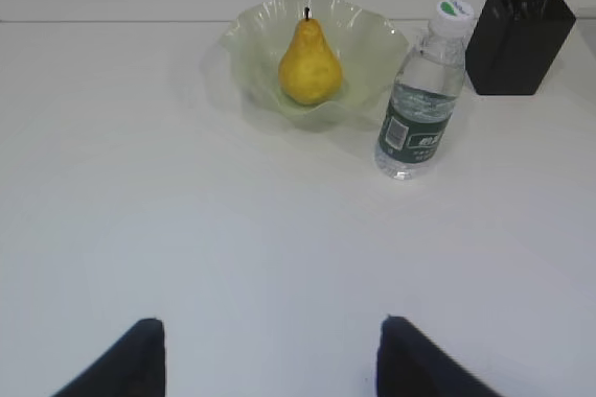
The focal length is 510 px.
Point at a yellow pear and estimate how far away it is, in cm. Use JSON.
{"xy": [311, 65], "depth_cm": 56.9}
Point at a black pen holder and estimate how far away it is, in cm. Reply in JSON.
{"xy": [520, 39], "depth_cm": 57.2}
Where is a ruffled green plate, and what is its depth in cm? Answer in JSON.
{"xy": [246, 48], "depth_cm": 62.5}
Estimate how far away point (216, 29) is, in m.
0.707
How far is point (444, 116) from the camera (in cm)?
48.2
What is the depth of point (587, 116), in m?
0.619
